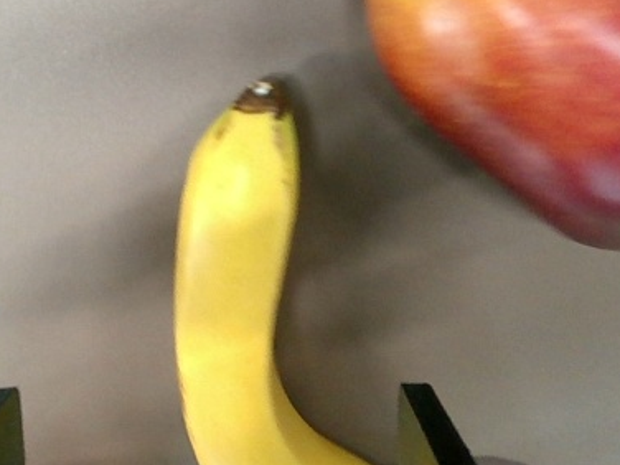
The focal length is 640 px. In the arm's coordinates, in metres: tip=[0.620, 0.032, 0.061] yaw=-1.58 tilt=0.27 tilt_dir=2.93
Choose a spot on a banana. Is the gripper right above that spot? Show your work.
Banana: at (248, 335)
Spot straight below the gripper: (227, 317)
Error right in the image ≈ 0.006 m
Error up in the image ≈ -0.008 m
Image right, in the arm's axes = (cos(yaw), sin(yaw)) = (cos(-1.58), sin(-1.58)) = (-0.009, -1.000)
Image up, in the arm's axes = (-sin(yaw), cos(yaw)) = (1.000, -0.009)
Move = error right × image right + error up × image up = 0.006 × (-0.009, -1.000) + (-0.008) × (1.000, -0.009) = (-0.008, -0.006) m
Target = tip + move = (0.620, 0.032) + (-0.008, -0.006) = (0.612, 0.026) m
Length of the move = √((-0.008)² + (-0.006)²) = 0.010 m
Lined up (within 0.02 m)? 0.010 < 0.02, so yes
